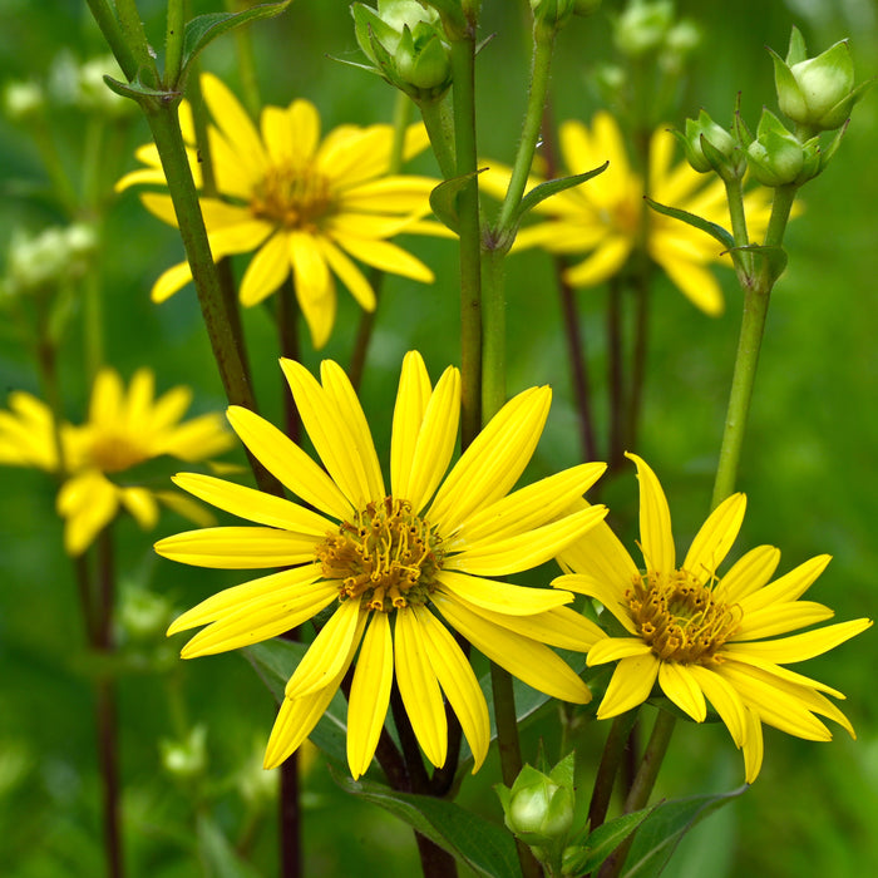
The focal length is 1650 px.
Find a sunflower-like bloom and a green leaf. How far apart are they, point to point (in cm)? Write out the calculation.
Sunflower-like bloom: at (393, 560), depth ≈ 23.9 cm
Green leaf: at (670, 830), depth ≈ 24.1 cm
Offset in the image plane ≈ 5.7 cm
Depth offset = 24.1 − 23.9 = 0.2 cm
Total distance = √(offset in the image plane² + depth offset²) = √(5.7² + 0.2²) = 5.7 cm
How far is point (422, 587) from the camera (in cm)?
24.0
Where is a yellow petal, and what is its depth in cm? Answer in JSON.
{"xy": [457, 682], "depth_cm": 22.3}
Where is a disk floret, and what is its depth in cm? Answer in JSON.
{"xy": [383, 557], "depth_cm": 23.8}
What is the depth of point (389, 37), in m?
0.224
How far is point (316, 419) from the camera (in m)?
0.235
